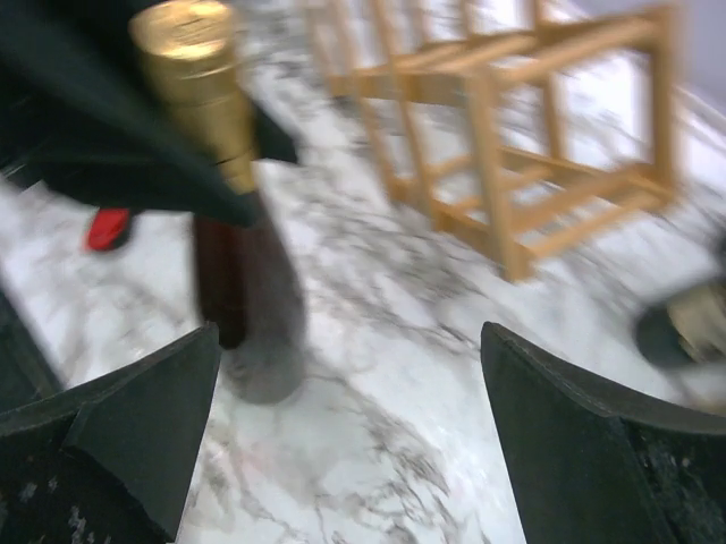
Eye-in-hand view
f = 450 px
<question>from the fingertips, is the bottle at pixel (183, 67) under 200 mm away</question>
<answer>Yes</answer>
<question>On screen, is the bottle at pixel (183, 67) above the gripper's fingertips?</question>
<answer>Yes</answer>
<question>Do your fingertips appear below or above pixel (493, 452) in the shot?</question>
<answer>Above</answer>
